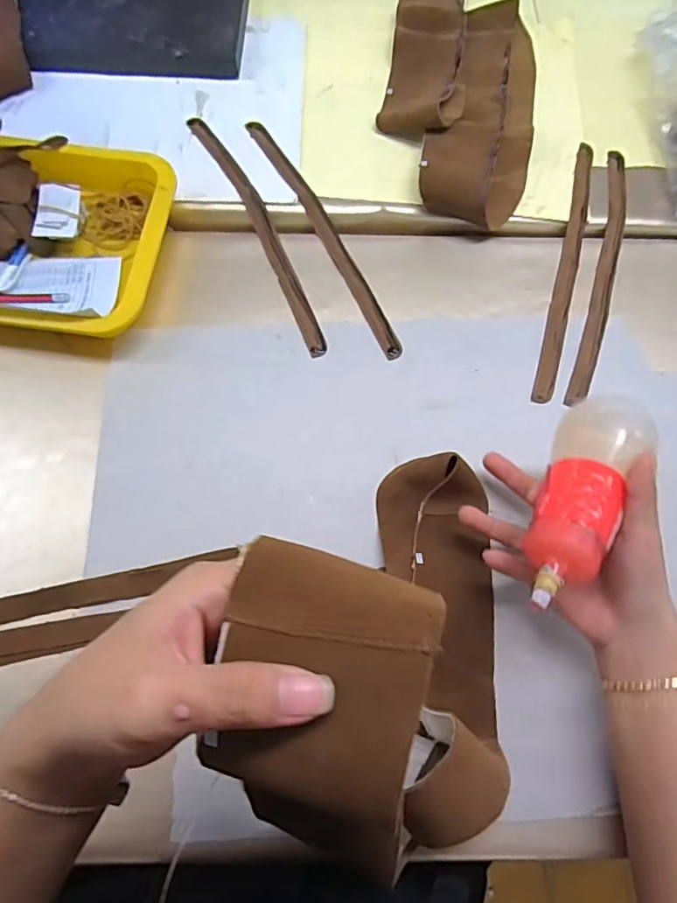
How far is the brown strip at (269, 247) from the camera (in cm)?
54.8
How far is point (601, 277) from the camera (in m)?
0.54
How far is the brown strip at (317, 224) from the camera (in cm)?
54.8
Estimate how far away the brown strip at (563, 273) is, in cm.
54.1
